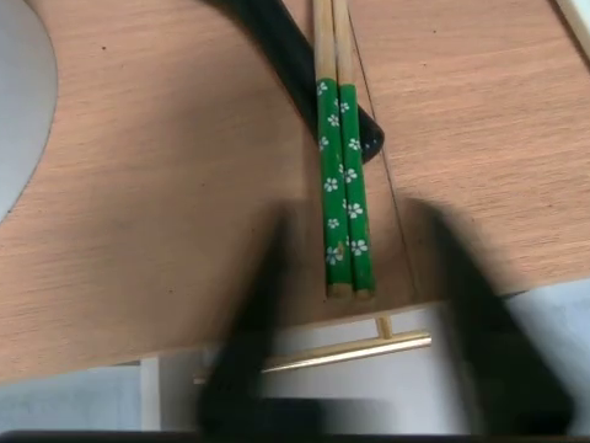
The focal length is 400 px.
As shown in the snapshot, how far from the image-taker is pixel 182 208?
0.468 feet

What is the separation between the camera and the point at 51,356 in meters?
0.13

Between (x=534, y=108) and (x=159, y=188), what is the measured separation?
13.9 cm

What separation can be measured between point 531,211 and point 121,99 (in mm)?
156

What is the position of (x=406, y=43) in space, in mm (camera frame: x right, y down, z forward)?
(45, -71, 157)

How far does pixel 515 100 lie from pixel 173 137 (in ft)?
0.42

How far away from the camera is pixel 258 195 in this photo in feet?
0.46

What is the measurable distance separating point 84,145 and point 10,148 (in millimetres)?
22

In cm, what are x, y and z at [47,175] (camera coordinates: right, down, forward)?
(-8.9, -1.7, 15.3)

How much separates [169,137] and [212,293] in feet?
0.20

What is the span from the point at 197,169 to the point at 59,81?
0.236ft

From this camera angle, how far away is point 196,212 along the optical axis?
142 millimetres

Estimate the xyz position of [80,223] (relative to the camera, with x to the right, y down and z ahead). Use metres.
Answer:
(-0.073, 0.001, 0.145)

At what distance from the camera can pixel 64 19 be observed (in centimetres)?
18.0

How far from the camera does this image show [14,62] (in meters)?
0.15

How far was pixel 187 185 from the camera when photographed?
0.14m

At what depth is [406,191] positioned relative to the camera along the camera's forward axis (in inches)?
5.33

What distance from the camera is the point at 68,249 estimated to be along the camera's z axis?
5.60 inches
